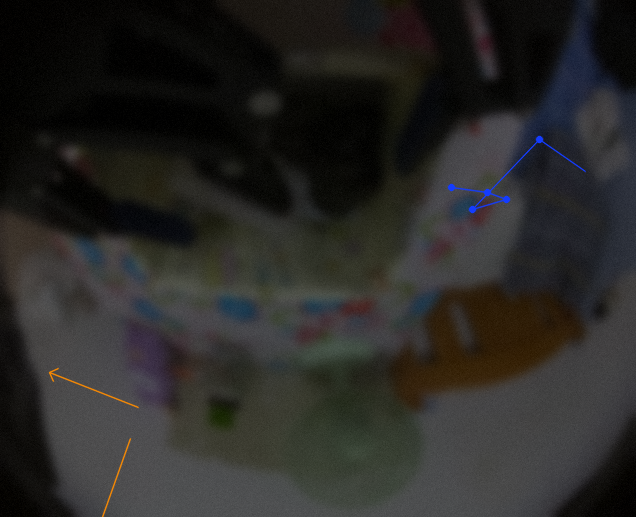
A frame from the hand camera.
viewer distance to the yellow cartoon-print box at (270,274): 18cm.
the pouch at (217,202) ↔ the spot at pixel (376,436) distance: 38cm.
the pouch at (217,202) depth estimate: 17cm.
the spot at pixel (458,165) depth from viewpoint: 20cm.
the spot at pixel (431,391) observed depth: 48cm.
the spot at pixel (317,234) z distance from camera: 21cm.
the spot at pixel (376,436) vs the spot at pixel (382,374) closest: The spot at pixel (376,436).
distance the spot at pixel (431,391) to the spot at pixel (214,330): 54cm.
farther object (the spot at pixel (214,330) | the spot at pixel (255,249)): The spot at pixel (214,330).
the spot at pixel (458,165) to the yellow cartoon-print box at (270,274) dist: 20cm.
